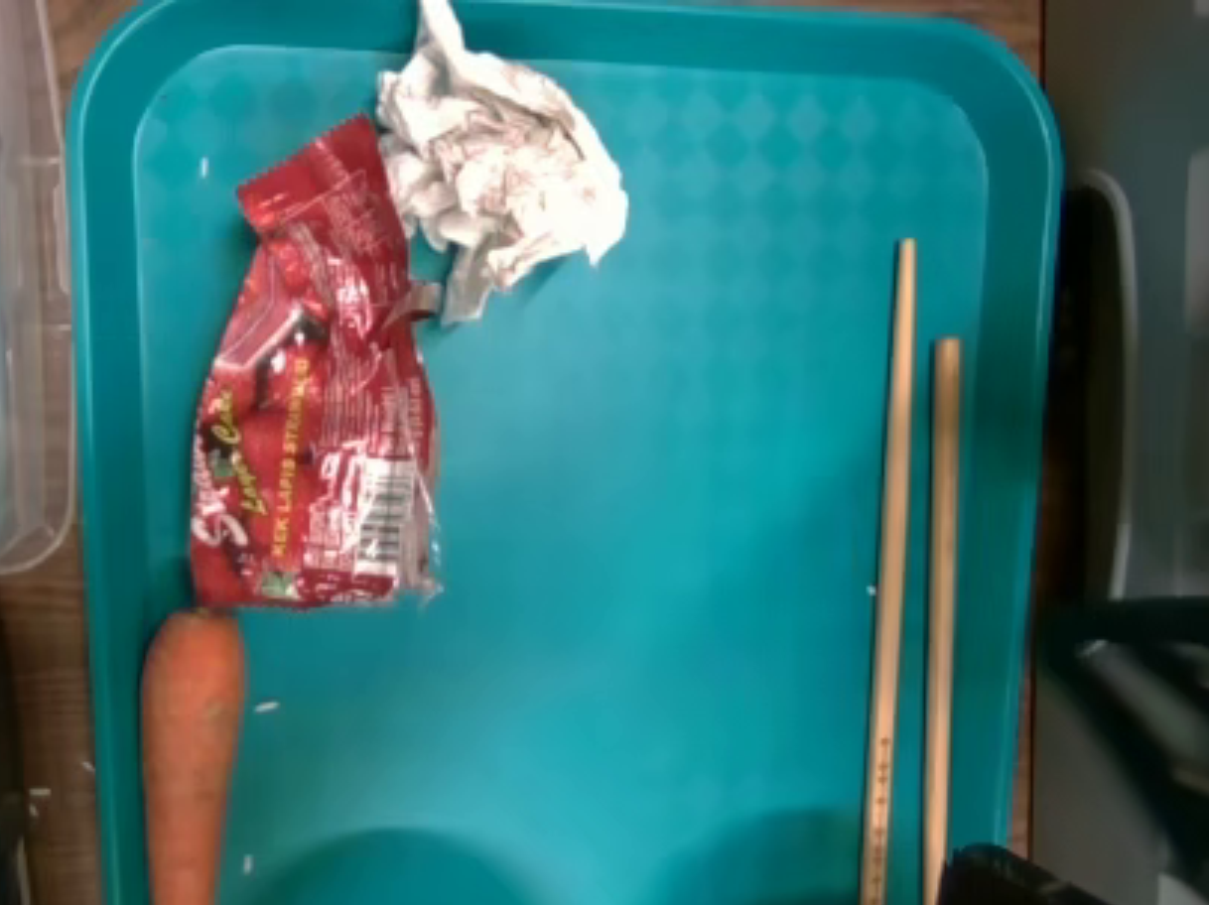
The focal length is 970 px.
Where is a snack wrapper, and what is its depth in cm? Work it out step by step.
Location: (314, 430)
Endpoints: (314, 144), (314, 605)
Span in pixels = 605 - 144 = 461 px
Physical span ≈ 13.0 cm
Depth = focal length · physical span / span in pixels = 970 · 13.0 / 461 = 27.4 cm
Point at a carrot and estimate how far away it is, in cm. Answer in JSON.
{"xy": [195, 656], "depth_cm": 27.8}
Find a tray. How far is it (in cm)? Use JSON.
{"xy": [546, 784], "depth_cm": 32.6}
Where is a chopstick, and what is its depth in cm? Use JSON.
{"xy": [888, 596], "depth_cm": 33.2}
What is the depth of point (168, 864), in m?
0.294
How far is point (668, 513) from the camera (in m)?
0.319
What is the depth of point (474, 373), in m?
0.303
